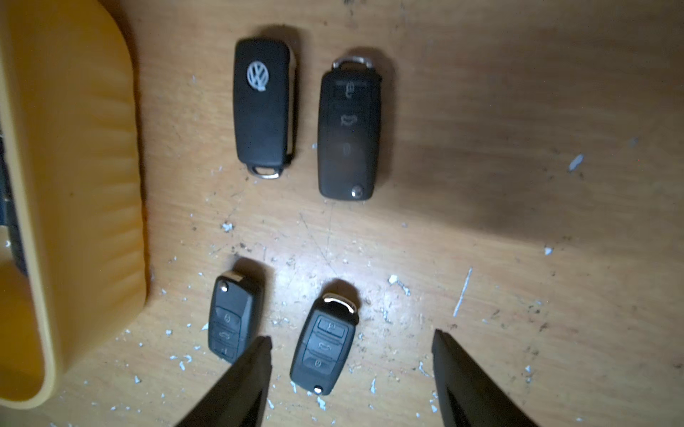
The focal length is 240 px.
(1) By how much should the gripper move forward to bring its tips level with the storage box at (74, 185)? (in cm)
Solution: 5.7 cm
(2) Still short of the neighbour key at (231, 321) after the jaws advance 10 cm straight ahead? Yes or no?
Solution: no
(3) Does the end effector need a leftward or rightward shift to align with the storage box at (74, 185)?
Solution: left
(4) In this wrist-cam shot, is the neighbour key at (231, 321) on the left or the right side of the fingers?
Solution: left
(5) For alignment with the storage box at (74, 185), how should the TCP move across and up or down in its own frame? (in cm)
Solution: left 14.7 cm; up 4.2 cm
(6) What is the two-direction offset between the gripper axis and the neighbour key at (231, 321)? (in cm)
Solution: left 7.8 cm; down 4.5 cm
